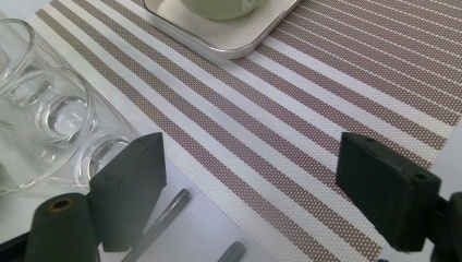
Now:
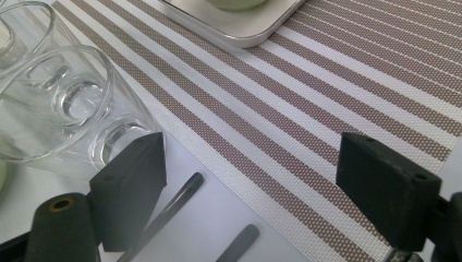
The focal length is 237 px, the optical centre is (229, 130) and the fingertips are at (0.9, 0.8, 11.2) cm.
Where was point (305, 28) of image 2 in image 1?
[291, 39]
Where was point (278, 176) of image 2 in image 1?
[264, 191]
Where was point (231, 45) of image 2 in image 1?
[217, 56]
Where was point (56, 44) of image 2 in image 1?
[39, 57]
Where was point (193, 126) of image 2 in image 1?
[180, 140]
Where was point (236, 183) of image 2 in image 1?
[223, 200]
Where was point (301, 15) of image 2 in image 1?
[287, 25]
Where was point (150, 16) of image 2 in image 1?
[137, 26]
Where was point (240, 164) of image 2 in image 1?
[226, 179]
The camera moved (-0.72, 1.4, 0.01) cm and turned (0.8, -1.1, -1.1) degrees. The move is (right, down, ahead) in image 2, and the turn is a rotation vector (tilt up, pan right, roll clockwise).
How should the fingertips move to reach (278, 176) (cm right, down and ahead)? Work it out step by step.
In image 1: (264, 191)
Lens distortion: small
Corrected for the turn = (264, 191) rotated by (-0.8, 1.1, 1.1) degrees = (268, 195)
Shift in y = 195 - 176 = 19 px
Pixels from centre = 195 - 130 = 65 px
Depth = (focal length * move down - pixels from centre * move ahead) / shift = (237 * 1.4 - 65 * 0.01) / 19 = (331.8 - 0.65) / 19 = 331.15 / 19 = 17.4 cm
Right of the camera = (x - centre x) * depth / focal length = (278 - 229) * 17.4 / 237 = 3.6 cm
Down from the camera = (y - centre y) * depth / focal length = (176 - 130) * 17.4 / 237 = 3.4 cm
From the fingertips = (right, down, depth) - fingertips = (3.6, 3.4, 17.4) - (0.9, 0.8, 11.2) = (2.7, 2.6, 6.2) cm
Between the fingers? no
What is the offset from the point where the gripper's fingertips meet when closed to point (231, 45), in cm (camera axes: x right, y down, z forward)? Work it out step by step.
In image 1: (217, 56)
Lens distortion: small
Corrected for the turn = (217, 56) rotated by (-0.8, 1.1, 1.1) degrees = (223, 59)
Shift in y = 59 - 45 = 14 px
Pixels from centre = 59 - 130 = -71 px
Depth = (focal length * move down - pixels from centre * move ahead) / shift = (237 * 1.4 - (-71) * 0.01) / 14 = (331.8 - (-0.71)) / 14 = 332.51 / 14 = 23.8 cm
Right of the camera = (x - centre x) * depth / focal length = (231 - 229) * 23.8 / 237 = 0.2 cm
Down from the camera = (y - centre y) * depth / focal length = (45 - 130) * 23.8 / 237 = -8.5 cm
From the fingertips = (right, down, depth) - fingertips = (0.2, -8.5, 23.8) - (0.9, 0.8, 11.2) = (-0.7, -9.3, 12.6) cm
Between the fingers? no
